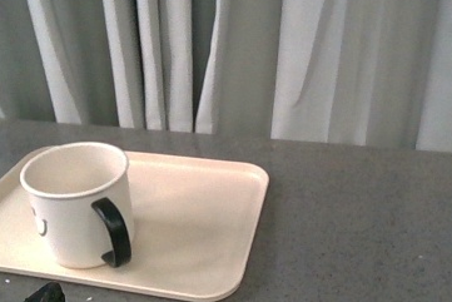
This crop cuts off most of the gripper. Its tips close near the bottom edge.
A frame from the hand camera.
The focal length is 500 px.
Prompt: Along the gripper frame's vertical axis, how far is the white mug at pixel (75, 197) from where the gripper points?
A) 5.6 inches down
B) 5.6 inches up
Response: A) 5.6 inches down

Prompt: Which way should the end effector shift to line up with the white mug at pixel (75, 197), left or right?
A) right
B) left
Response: B) left

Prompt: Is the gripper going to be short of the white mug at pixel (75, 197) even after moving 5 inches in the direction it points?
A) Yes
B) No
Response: A) Yes

